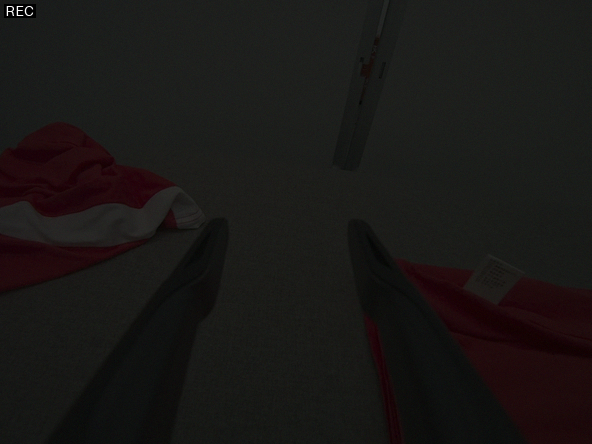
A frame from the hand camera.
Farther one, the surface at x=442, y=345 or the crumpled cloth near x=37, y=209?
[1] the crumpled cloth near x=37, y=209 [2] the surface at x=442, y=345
1
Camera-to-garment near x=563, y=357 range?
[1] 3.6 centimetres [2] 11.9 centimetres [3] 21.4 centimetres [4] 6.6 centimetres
3
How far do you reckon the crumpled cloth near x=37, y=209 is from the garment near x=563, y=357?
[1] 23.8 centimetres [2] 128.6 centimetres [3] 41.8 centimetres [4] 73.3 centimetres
3
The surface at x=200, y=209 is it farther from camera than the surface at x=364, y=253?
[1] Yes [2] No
1
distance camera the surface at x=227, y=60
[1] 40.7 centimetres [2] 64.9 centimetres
2
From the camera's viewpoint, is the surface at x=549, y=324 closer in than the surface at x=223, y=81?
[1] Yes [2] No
1
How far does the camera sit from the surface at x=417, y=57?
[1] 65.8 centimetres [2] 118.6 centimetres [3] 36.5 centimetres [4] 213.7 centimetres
1
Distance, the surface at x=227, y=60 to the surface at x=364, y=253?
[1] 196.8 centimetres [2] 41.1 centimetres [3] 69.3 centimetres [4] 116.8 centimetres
3
